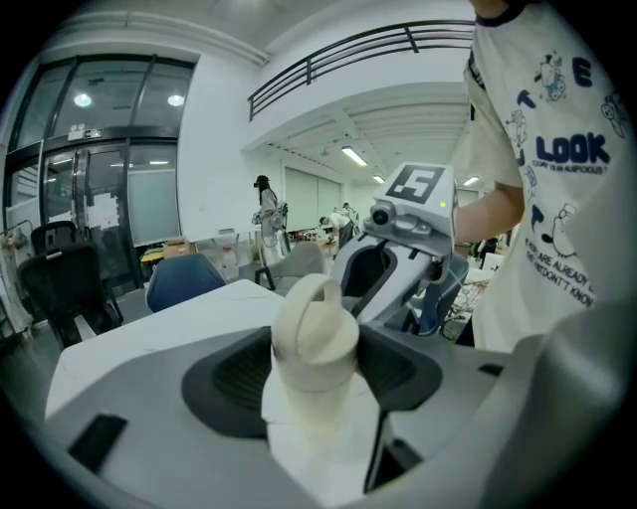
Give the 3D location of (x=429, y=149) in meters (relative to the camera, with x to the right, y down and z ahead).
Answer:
(2.567, -2.379, 2.481)

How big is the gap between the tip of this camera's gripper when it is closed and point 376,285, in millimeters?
58

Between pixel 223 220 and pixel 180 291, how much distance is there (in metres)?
2.34

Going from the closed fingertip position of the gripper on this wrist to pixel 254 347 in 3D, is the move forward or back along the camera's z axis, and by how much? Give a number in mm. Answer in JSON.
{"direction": "back", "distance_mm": 38}

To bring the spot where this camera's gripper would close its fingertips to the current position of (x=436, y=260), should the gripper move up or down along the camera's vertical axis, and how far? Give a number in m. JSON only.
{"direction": "up", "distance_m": 0.047}

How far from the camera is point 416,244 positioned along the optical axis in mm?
133

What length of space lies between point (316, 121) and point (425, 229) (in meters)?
2.97

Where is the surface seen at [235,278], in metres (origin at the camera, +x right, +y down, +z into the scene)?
(-1.362, 0.414, 2.350)

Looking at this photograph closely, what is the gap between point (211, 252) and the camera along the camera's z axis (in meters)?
2.22

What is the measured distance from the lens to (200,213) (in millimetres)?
2173

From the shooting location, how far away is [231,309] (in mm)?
369

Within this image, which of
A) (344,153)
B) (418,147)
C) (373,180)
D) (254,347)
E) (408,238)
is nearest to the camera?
(254,347)

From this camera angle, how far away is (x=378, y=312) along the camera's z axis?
0.12 meters

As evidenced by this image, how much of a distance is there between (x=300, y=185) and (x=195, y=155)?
2.77 meters

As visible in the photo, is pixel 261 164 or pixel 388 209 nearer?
pixel 388 209

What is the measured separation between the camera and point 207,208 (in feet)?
7.38

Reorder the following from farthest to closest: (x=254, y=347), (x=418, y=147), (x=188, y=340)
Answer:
1. (x=418, y=147)
2. (x=188, y=340)
3. (x=254, y=347)

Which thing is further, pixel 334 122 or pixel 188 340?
pixel 334 122

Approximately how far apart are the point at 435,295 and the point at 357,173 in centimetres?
577.7

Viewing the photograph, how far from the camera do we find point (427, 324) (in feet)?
1.99

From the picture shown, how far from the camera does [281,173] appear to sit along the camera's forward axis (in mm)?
3398

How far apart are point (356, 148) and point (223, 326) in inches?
155.43

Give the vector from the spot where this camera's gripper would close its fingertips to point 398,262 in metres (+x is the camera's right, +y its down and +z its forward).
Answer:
(0.073, -0.045, 0.025)

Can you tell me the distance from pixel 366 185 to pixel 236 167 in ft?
15.18

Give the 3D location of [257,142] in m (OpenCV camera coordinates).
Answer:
(-1.070, -2.058, 2.267)

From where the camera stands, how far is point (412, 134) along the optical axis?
208.6 cm
